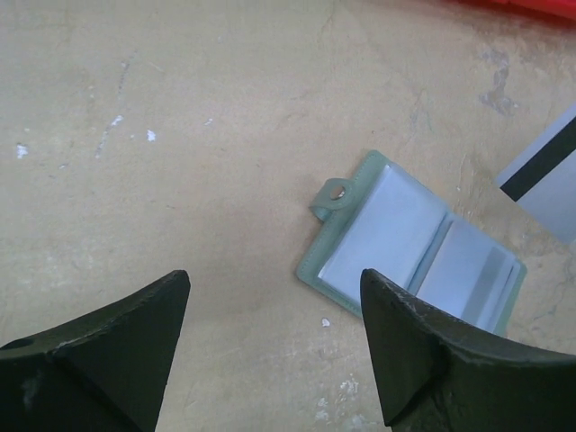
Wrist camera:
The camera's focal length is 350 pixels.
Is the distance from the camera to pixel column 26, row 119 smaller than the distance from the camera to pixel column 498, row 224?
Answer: Yes.
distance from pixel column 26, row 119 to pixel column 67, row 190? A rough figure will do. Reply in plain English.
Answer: I'd say 0.05 m.
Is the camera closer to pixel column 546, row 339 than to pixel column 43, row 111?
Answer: No.
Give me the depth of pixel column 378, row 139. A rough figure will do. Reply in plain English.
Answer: Roughly 0.26 m from the viewpoint.
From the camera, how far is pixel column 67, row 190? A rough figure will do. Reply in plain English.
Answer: Its depth is about 0.20 m.
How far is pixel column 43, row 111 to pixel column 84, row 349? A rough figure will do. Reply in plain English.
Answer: Best guess: 0.19 m.
